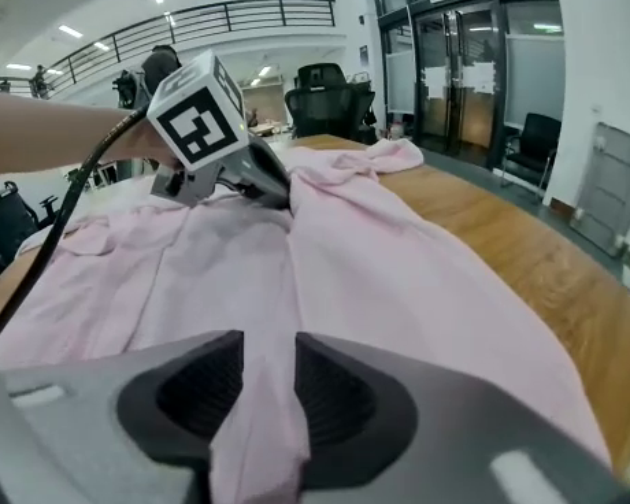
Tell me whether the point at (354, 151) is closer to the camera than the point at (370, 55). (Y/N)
Y.
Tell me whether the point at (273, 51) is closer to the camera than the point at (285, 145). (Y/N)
N.
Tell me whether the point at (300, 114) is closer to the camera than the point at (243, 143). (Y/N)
N.
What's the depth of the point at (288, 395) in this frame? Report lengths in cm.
9.6 centimetres.
